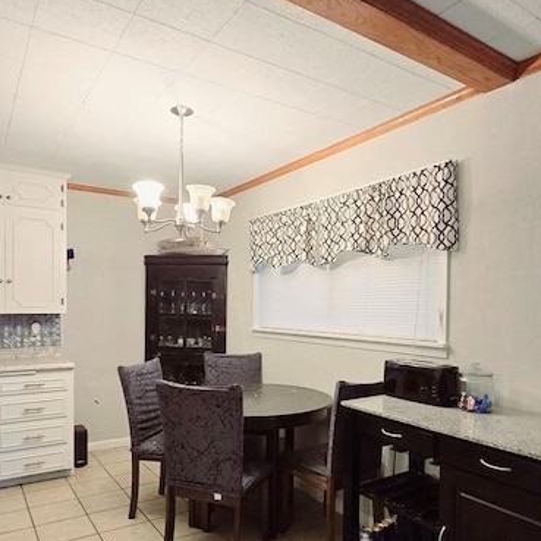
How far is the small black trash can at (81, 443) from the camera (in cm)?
381.1
